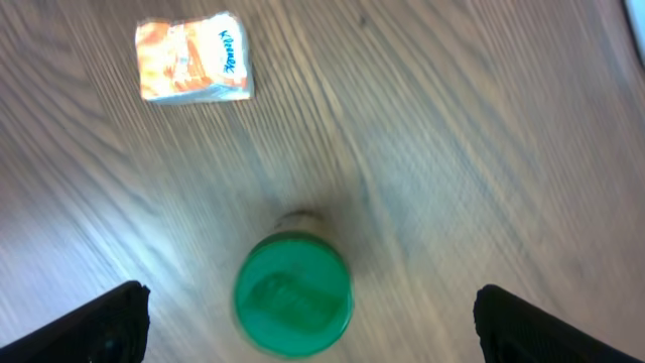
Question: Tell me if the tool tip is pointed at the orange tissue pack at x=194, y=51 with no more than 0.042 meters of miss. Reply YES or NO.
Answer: NO

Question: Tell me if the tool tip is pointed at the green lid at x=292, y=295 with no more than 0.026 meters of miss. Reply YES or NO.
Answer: NO

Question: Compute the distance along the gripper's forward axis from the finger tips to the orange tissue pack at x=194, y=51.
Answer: Approx. 16.0 centimeters.

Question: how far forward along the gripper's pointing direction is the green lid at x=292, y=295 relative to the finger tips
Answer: 5.9 centimeters along the approach axis.

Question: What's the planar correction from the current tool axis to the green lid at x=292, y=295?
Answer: The in-plane displacement from the gripper axis to the green lid at x=292, y=295 amounts to 1.4 centimeters to the left and 5.6 centimeters down.

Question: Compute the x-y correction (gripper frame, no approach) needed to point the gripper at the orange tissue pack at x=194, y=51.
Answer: Move the gripper 8.5 centimeters to the left and 5.9 centimeters up.

